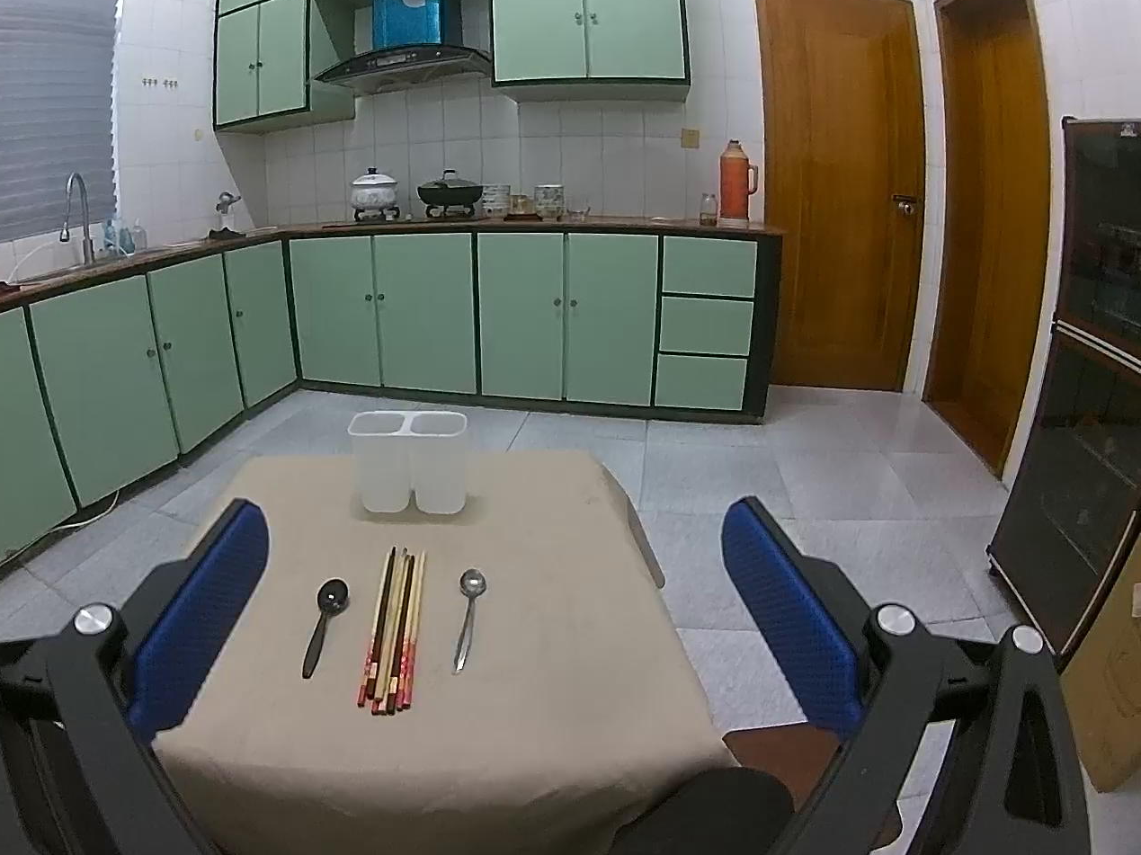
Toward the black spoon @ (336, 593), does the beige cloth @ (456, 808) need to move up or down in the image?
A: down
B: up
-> B: up
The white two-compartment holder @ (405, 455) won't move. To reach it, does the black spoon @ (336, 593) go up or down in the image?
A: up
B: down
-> A: up
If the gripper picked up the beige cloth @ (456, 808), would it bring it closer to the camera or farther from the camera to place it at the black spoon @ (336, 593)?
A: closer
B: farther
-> B: farther
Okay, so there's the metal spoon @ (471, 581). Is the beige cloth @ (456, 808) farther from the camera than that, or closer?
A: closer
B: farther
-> A: closer
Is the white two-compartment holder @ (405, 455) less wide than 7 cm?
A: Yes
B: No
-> B: No
